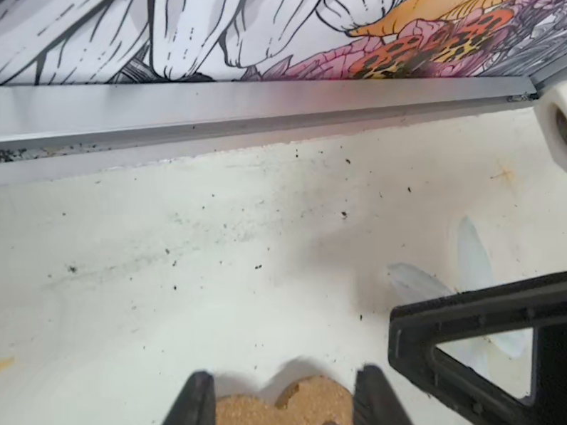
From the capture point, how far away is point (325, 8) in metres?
0.22

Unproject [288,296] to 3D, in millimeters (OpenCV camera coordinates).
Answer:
(2, 32, 214)

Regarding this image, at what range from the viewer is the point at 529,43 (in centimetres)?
43.8

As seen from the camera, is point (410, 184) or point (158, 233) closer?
point (158, 233)

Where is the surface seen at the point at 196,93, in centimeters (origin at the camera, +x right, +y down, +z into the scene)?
(-4.4, -5.7, 23.7)

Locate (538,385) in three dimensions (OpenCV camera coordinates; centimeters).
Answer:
(8.7, 5.3, 17.5)

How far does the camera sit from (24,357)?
148 millimetres

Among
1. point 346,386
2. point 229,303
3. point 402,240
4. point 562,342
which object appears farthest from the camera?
point 402,240

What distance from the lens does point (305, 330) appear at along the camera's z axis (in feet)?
0.70

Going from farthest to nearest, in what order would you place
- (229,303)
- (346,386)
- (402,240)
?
1. (402,240)
2. (346,386)
3. (229,303)

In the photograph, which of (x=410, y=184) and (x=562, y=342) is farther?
(x=410, y=184)

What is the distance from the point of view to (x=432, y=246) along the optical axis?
29.1cm

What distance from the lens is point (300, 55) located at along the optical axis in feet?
0.87

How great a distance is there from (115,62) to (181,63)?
0.03 m

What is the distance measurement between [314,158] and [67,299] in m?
0.14

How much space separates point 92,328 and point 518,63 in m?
0.49

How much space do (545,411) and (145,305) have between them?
13.8cm

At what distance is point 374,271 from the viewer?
252 millimetres

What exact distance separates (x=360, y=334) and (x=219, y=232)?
3.24 inches

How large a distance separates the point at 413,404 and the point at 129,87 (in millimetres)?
190

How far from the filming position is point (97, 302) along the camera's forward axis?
165mm

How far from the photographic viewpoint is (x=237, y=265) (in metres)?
0.20

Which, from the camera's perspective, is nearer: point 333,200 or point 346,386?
point 346,386
